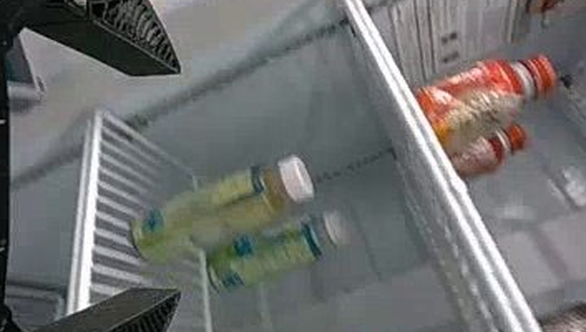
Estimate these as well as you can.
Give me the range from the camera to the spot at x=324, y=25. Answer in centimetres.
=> About 37.3 cm from the camera.
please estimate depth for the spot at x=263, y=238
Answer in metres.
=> 0.441 m from the camera.
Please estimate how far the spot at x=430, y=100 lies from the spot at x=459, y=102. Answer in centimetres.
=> The distance is about 2.3 cm.
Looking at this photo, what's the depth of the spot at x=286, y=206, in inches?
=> The camera is 13.1 in from the spot at x=286, y=206.
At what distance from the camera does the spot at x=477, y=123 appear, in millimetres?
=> The spot at x=477, y=123 sits about 302 mm away.
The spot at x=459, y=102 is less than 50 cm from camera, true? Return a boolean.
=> True
